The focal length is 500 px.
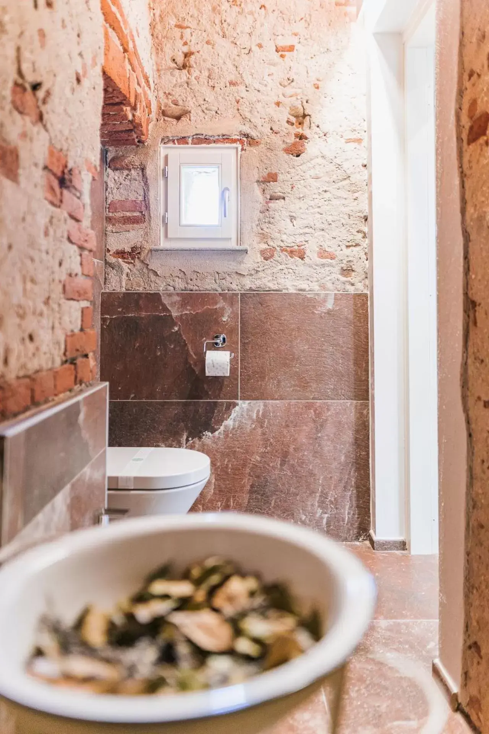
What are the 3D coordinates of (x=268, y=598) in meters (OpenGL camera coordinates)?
(0.03, -0.26, -0.55)

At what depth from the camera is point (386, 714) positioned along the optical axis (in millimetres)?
1265

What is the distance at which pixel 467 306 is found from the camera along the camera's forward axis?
121 cm

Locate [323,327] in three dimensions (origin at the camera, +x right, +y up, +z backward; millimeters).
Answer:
(371, 188, -2340)

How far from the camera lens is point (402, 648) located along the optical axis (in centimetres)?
156

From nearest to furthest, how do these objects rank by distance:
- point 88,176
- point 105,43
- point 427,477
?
point 88,176 → point 105,43 → point 427,477

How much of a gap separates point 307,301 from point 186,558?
1.85m

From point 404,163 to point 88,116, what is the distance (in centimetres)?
154

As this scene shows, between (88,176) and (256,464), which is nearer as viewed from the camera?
(88,176)

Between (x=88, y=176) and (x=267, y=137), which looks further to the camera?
(x=267, y=137)

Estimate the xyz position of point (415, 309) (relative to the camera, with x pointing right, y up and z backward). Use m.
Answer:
(0.76, 0.26, -2.21)

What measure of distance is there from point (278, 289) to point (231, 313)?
0.82 ft

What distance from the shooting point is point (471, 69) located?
1.18 metres

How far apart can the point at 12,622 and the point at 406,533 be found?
6.87 ft

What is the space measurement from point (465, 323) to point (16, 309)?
3.28 ft

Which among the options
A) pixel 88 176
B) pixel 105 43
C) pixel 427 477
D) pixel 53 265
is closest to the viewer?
pixel 53 265

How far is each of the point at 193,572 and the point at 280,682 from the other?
254 millimetres

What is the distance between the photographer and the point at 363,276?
2346 millimetres

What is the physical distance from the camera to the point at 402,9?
201cm

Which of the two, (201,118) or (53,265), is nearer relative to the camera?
(53,265)

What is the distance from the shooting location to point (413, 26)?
207cm

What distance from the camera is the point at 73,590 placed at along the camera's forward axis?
0.57 metres

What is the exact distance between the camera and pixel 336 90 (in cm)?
232
